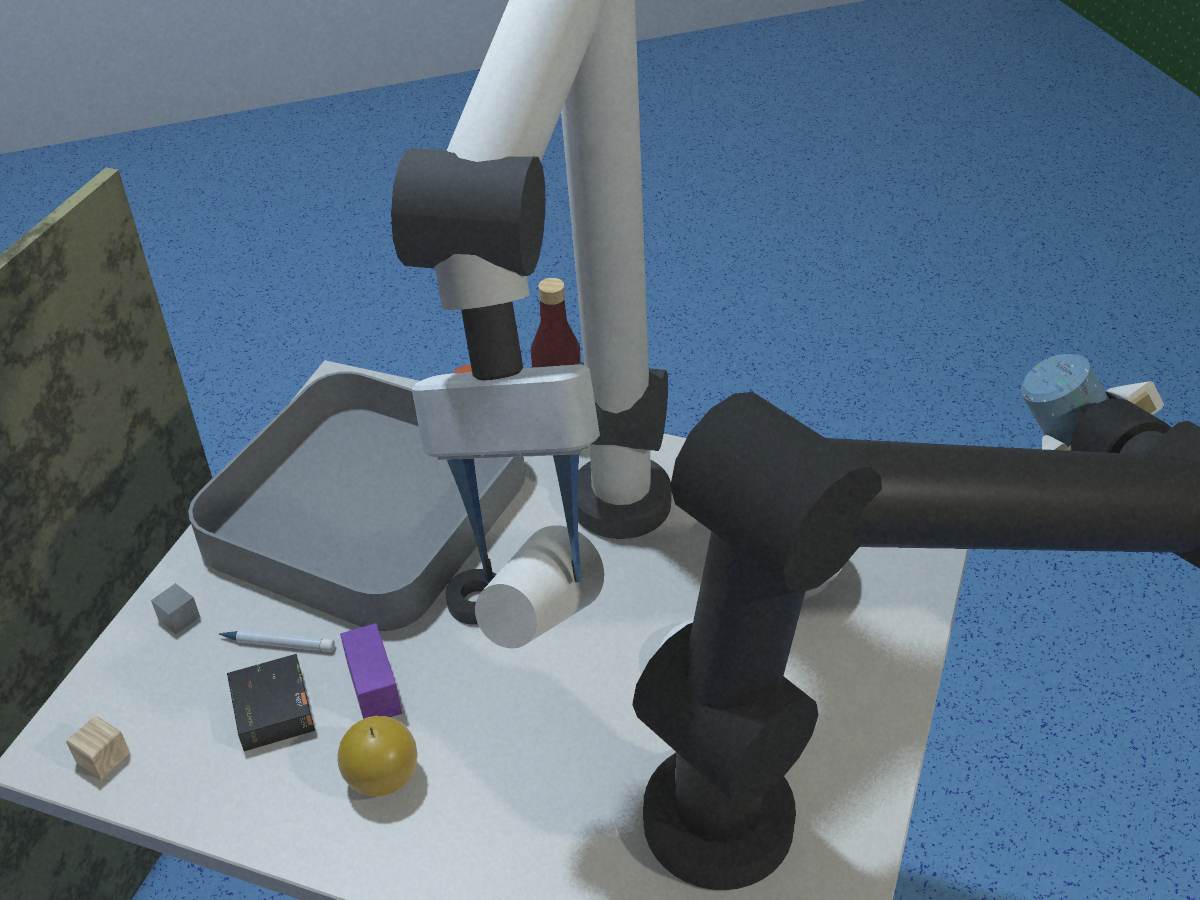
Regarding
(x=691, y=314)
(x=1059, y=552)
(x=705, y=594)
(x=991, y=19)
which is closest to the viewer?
(x=705, y=594)

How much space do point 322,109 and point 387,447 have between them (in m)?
2.722

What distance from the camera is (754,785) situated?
3.735ft

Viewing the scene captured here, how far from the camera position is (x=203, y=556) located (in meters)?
1.557

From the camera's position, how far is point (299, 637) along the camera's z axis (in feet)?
4.776

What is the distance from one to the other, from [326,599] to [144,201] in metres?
2.632

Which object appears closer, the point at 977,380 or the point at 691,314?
the point at 977,380

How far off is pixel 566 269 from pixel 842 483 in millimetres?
2555

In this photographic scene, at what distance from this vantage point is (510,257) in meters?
1.004

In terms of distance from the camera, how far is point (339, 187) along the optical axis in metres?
3.792

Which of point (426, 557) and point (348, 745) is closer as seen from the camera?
point (348, 745)

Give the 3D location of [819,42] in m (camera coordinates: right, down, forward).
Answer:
(0.720, -1.336, 4.387)

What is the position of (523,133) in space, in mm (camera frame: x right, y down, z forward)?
(-58, -240, 1014)

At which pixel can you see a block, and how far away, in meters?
[371,672], 1.370 meters

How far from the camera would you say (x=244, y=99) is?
4.124 meters

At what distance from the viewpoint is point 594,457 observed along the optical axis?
1535mm

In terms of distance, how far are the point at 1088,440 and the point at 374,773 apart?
0.764m

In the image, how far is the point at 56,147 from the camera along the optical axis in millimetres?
4007
